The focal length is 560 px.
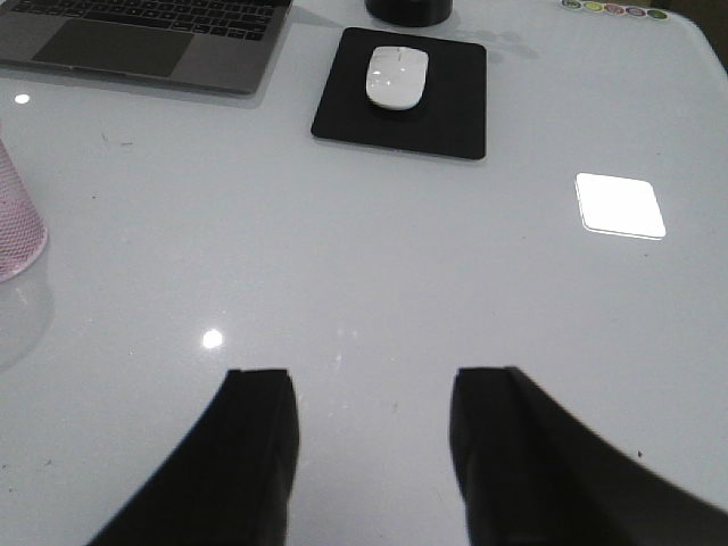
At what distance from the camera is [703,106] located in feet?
1.961

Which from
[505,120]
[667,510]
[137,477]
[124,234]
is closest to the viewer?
[667,510]

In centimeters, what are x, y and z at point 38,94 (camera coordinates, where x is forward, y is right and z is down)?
(53.1, -30.3, -15.5)

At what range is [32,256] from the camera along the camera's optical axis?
40.4cm

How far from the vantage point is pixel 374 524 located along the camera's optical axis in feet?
1.008

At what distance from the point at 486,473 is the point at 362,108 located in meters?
0.499

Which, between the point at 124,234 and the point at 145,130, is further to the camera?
the point at 145,130

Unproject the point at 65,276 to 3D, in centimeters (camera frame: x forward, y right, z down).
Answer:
(39.9, -20.8, 1.2)

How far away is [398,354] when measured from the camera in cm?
37.7

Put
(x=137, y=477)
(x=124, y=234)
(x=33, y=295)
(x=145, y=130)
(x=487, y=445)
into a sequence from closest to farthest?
(x=487, y=445) < (x=137, y=477) < (x=33, y=295) < (x=124, y=234) < (x=145, y=130)

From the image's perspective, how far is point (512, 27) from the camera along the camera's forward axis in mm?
680

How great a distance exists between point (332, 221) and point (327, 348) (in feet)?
0.389

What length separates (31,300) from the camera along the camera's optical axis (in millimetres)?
384

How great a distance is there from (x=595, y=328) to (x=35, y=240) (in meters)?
0.406

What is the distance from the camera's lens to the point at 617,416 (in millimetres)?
359

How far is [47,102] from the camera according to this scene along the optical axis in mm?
524

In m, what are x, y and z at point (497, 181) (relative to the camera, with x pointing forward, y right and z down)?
(0.498, 0.122, -0.070)

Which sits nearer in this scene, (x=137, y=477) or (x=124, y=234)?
(x=137, y=477)

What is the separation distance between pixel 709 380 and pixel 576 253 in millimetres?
127

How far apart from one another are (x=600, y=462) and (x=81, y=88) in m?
0.585

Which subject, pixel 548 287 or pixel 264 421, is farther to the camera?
pixel 548 287

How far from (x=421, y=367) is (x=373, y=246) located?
0.110 m

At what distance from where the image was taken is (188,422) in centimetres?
33.7
